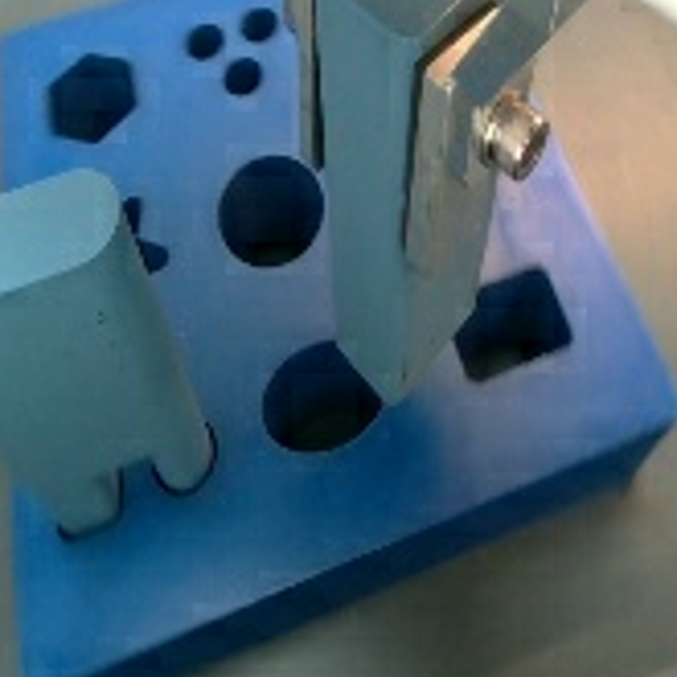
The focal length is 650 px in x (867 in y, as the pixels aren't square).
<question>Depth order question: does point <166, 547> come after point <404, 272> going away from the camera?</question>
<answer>Yes.</answer>
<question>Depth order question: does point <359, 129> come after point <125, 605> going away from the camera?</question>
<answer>No.</answer>
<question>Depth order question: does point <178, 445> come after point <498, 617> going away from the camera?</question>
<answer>No.</answer>
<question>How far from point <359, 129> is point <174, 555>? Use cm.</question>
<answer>12.6</answer>
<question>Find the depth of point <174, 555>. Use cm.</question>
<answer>21.0</answer>
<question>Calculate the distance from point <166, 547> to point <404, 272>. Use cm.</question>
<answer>10.9</answer>
